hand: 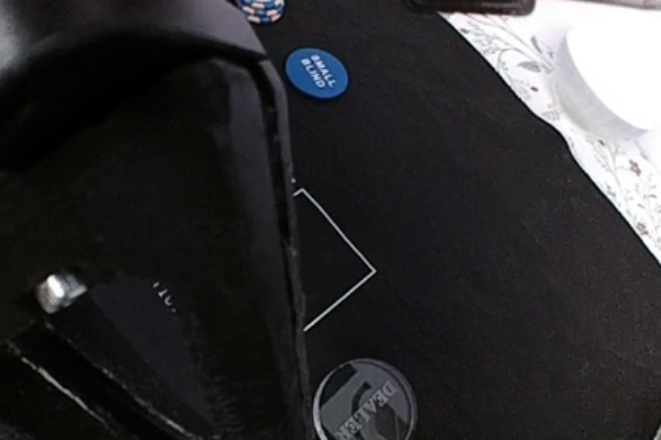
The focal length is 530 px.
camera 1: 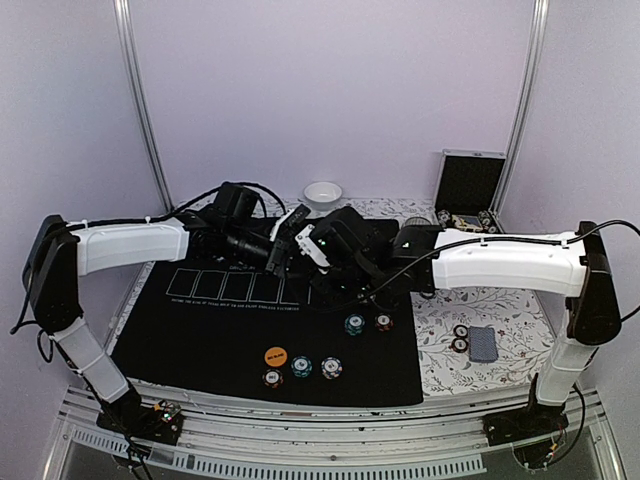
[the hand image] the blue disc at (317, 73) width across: 1.9 inches
